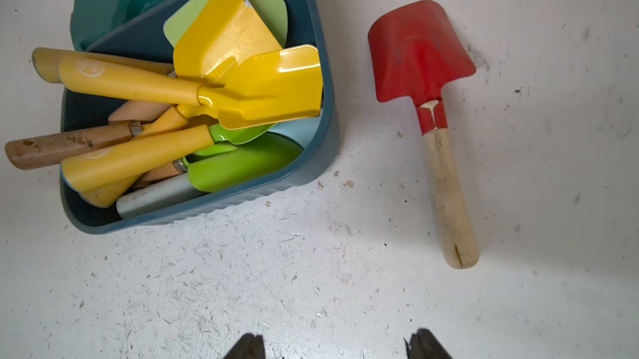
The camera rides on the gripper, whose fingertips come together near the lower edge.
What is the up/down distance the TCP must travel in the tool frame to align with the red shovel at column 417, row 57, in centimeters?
Roughly 9 cm up.
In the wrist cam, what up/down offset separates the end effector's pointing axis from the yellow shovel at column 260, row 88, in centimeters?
Shift 7 cm up to line up.
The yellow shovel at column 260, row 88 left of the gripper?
Yep
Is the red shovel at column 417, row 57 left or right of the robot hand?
Right, no doubt.
